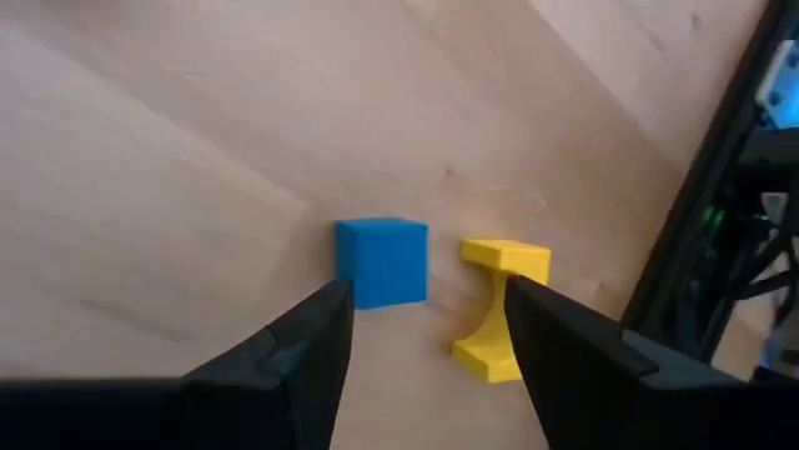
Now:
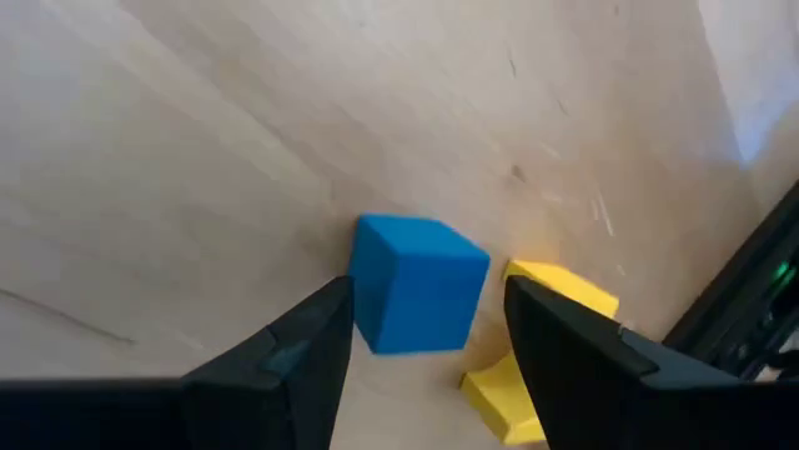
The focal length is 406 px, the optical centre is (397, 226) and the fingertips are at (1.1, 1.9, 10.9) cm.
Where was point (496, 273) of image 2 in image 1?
[454, 251]
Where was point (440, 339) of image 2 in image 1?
[407, 291]
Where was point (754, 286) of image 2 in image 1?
[690, 230]
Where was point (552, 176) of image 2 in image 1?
[481, 172]
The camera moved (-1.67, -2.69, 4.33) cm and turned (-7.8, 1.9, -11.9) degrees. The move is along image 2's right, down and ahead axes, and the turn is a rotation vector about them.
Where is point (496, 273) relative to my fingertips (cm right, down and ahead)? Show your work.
Match in image 1: (454, 251)
Lens distortion: small
With the camera's turn undone = (454, 251) rotated by (7.8, -1.9, 11.9) degrees = (440, 206)
Parallax in y = 206 - 273 = -67 px
Pixels from centre = 206 - 226 = -20 px
Depth = (focal length * move down - pixels from centre * move ahead) / parallax = (406 * (-2.69) - (-20) * 4.33) / (-67) = (-1092.14 - (-86.6)) / (-67) = -1005.54 / (-67) = 15.0 cm
Right of the camera = (x - centre x) * depth / focal length = (496 - 397) * 15.0 / 406 = 3.7 cm
Down from the camera = (y - centre y) * depth / focal length = (273 - 226) * 15.0 / 406 = 1.7 cm
Offset = (right, down, depth) - fingertips = (3.7, 1.7, 15.0) - (1.1, 1.9, 10.9) = (2.6, -0.2, 4.1) cm
Would the fingertips close on that exact spot? no
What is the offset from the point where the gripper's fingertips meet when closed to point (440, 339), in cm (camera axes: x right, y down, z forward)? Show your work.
Match in image 1: (407, 291)
Lens distortion: small
With the camera's turn undone = (407, 291) rotated by (7.8, -1.9, 11.9) degrees = (386, 235)
Parallax in y = 235 - 339 = -104 px
Pixels from centre = 235 - 226 = 9 px
Depth = (focal length * move down - pixels from centre * move ahead) / parallax = (406 * (-2.69) - 9 * 4.33) / (-104) = (-1092.14 - 38.97) / (-104) = -1131.11 / (-104) = 10.9 cm
Right of the camera = (x - centre x) * depth / focal length = (440 - 397) * 10.9 / 406 = 1.2 cm
Down from the camera = (y - centre y) * depth / focal length = (339 - 226) * 10.9 / 406 = 3.0 cm
Offset = (right, down, depth) - fingertips = (1.2, 3.0, 10.9) - (1.1, 1.9, 10.9) = (0.1, 1.1, 0.0) cm
Would the fingertips close on that exact spot? maybe
